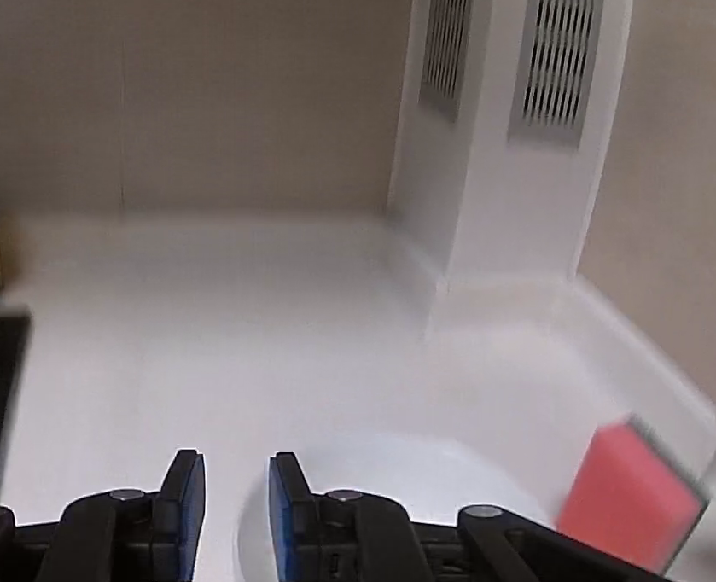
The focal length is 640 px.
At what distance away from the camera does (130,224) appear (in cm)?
58.1

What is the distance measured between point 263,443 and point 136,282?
0.25m

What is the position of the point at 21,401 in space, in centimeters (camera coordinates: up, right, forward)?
(-7.9, -23.9, 40.4)

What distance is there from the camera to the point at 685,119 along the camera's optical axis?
444 millimetres

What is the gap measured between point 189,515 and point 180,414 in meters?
0.34

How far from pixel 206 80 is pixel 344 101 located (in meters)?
0.14

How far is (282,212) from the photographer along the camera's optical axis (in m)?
0.64

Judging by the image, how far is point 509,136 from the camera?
51.3cm

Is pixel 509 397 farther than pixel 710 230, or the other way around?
pixel 509 397

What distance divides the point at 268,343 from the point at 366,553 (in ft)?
1.48

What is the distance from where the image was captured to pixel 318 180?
0.63m

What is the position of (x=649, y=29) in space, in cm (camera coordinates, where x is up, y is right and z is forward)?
(22.0, 25.7, 47.0)

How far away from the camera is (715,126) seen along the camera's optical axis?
416 millimetres

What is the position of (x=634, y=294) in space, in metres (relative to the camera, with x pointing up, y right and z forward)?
(-0.001, 0.242, 0.514)

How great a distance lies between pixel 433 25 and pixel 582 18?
13.7cm

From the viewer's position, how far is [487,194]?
53.4 centimetres

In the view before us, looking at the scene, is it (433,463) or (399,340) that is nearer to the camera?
(433,463)

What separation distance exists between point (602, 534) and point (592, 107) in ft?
1.21

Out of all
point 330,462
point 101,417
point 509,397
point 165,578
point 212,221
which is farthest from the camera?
point 212,221

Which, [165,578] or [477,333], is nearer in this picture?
[165,578]

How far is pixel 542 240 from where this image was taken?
0.57 m

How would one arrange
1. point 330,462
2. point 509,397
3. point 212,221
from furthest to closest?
point 212,221 > point 509,397 > point 330,462

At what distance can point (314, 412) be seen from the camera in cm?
45.5
